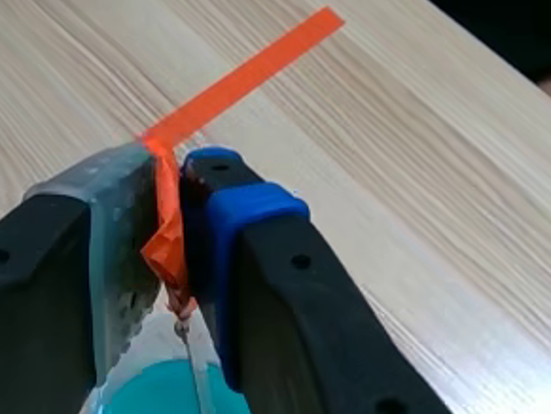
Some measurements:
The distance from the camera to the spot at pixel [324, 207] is forty-six centimetres.
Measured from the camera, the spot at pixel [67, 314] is ten centimetres away.
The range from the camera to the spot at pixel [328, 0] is fifty-three centimetres.
